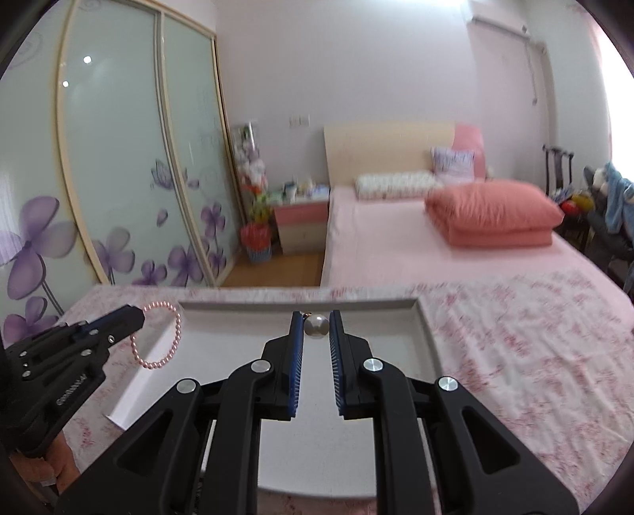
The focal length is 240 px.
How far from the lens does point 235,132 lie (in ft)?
6.031

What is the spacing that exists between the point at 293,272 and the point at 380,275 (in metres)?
1.010

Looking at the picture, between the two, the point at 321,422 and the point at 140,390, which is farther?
the point at 140,390

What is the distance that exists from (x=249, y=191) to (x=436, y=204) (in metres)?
1.526

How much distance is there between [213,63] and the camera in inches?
61.43

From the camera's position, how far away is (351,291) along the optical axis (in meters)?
0.341

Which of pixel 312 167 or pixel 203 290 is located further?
pixel 312 167

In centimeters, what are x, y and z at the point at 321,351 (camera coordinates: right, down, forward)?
(0.6, 10.1, 24.9)

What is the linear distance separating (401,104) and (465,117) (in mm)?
641

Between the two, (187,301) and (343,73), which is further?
(343,73)

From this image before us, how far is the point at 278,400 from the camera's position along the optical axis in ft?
0.208

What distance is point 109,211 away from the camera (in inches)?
32.48

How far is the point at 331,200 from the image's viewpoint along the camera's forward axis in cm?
181.1

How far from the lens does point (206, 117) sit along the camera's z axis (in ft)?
5.252

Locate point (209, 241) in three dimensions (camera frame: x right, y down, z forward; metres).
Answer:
(-0.801, -0.118, 1.698)

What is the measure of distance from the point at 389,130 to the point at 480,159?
2.891 ft

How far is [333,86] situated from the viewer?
1713 millimetres

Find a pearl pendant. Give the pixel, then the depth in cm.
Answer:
[316, 325], 12.3 cm
